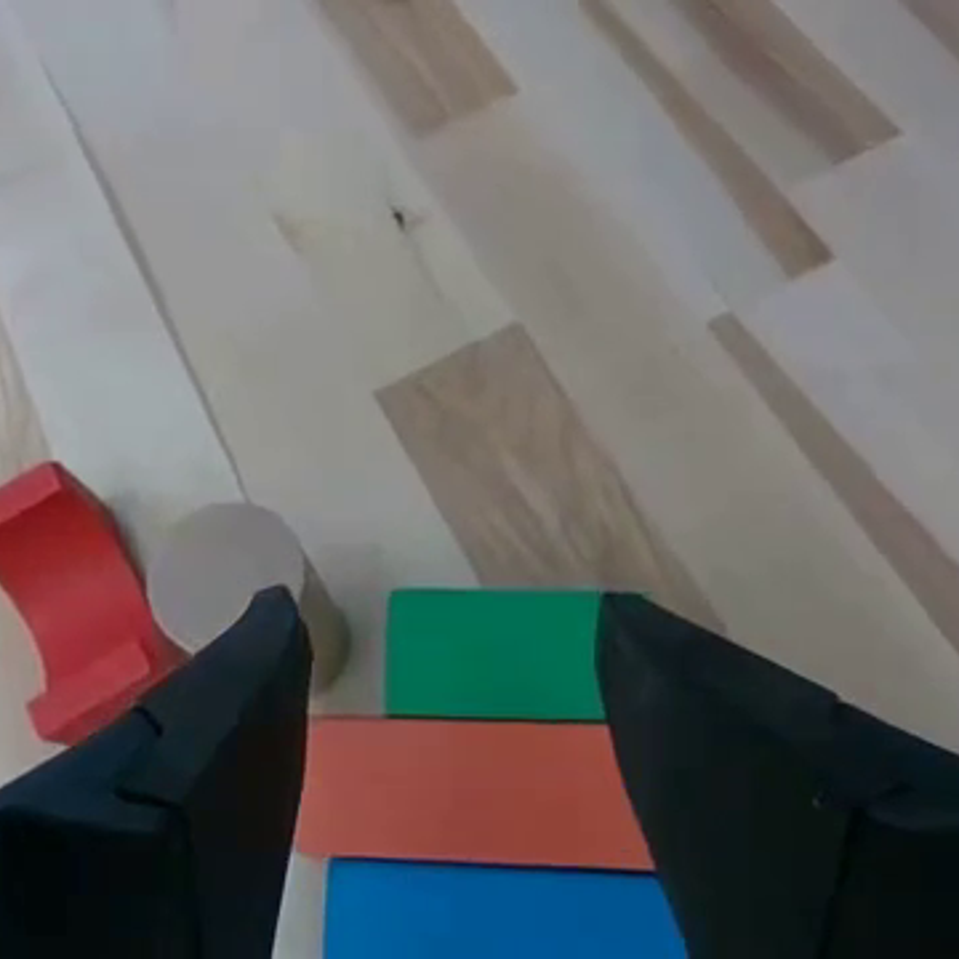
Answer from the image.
Suppose a caption reads 'the plain wood cylinder seen at [235, 566] appears on the right side of the red arch seen at [59, 592]'. Is the caption correct? Format: JSON
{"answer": "yes"}
If the plain wood cylinder seen at [235, 566] and the red arch seen at [59, 592] were packed in a box in reverse order from how the photo shows them, which side would the plain wood cylinder seen at [235, 566] be on, left or right? Format: JSON
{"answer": "left"}
